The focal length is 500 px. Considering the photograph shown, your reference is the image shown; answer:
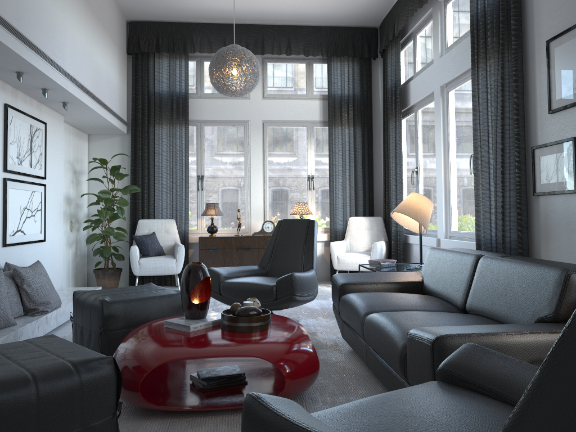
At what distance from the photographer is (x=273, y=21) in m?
6.30

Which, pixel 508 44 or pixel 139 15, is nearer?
pixel 508 44

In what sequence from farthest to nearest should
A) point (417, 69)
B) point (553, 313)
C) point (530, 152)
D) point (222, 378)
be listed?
point (417, 69) > point (530, 152) > point (222, 378) > point (553, 313)

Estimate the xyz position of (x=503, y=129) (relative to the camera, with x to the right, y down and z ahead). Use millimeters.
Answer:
(1500, -463, 3476)

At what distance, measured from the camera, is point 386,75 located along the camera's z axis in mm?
6201

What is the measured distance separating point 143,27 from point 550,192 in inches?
199

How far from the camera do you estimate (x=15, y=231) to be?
12.9 ft

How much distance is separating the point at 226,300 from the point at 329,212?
3015 millimetres

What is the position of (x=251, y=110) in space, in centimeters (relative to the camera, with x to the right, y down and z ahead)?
(-47, -111, 645)

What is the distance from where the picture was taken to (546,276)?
207 centimetres

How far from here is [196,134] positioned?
6.37 metres

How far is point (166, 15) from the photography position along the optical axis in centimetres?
609

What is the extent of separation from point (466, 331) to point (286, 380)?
0.77 metres

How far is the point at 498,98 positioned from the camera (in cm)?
356

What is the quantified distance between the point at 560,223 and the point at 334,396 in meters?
1.80

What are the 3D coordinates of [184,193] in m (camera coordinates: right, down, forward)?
(-1.30, -0.03, 6.22)

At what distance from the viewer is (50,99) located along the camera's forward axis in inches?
172

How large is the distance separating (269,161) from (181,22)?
6.80ft

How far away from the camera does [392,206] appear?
5864 mm

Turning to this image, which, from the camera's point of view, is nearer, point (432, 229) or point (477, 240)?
point (477, 240)

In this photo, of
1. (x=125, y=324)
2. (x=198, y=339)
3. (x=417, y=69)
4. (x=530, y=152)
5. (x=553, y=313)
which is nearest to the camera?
(x=553, y=313)

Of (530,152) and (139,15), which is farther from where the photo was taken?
(139,15)

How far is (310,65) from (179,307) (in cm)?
428
